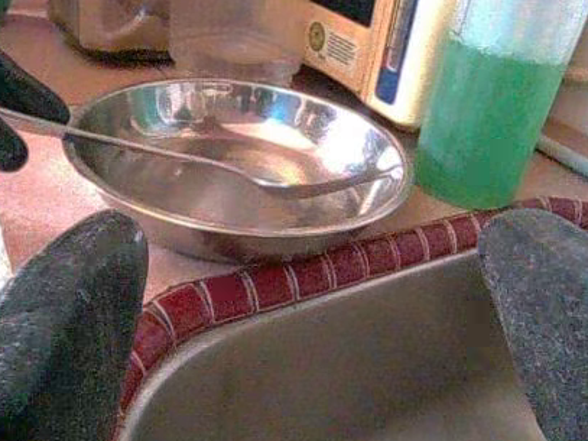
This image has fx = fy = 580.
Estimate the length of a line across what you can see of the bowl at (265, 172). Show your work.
True size: about 15.1 cm
Edge pixels: (71, 164), (411, 178)
Size in the image = sqrt((411 - 71)^2 + (178 - 164)^2) = 340 px
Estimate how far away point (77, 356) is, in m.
0.068
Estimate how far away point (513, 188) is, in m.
0.321
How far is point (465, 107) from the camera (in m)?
0.300
